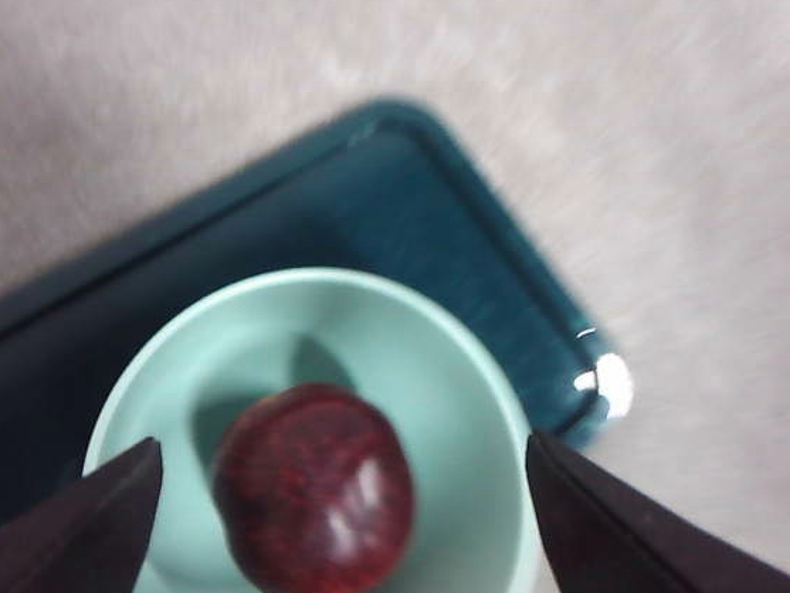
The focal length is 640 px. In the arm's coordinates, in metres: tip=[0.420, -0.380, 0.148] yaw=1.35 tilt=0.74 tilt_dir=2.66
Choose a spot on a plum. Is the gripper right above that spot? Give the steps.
Plum: at (345, 525)
Going straight down, the gripper lands at: (306, 475)
Offset right in the image ≈ 0.011 m
Offset up in the image ≈ -0.012 m
Image right, in the arm's axes = (cos(yaw), sin(yaw)) = (cos(1.35), sin(1.35)) = (0.219, 0.976)
Image up, in the arm's axes = (-sin(yaw), cos(yaw)) = (-0.976, 0.219)
Move = offset right × image right + offset up × image up = 0.011 × (0.219, 0.976) + (-0.012) × (-0.976, 0.219) = (0.014, 0.008) m
Target = tip + move = (0.420, -0.380) + (0.014, 0.008) = (0.434, -0.372) m
Distance to move = √(0.014² + 0.008²) = 0.016 m
Lined up (within 0.02 m)? 0.016 < 0.02, so yes
